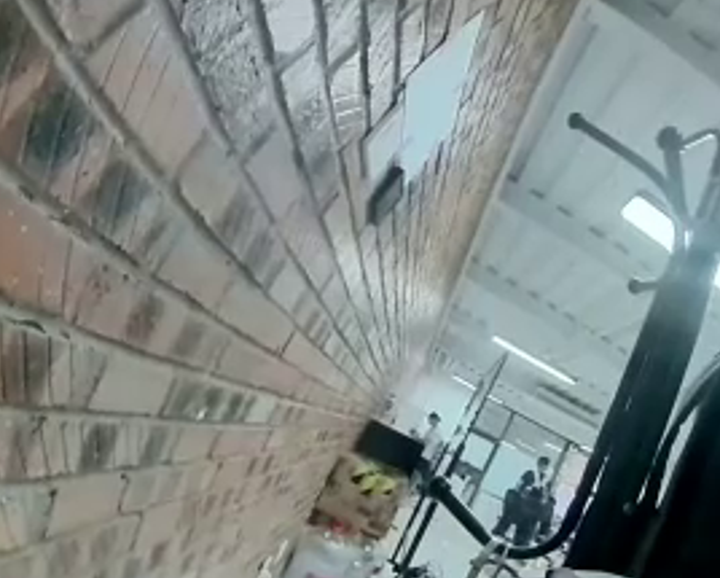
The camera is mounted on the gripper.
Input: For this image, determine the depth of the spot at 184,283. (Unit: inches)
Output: Depth: 15.7 in.
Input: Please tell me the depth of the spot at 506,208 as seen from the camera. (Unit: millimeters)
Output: The camera is 2926 mm from the spot at 506,208.
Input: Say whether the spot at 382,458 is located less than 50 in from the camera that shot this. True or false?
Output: false
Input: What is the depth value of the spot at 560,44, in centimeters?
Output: Somewhere near 130.7 cm.
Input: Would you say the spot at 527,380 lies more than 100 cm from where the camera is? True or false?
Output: true
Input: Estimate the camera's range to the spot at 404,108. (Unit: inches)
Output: Depth: 24.4 in.
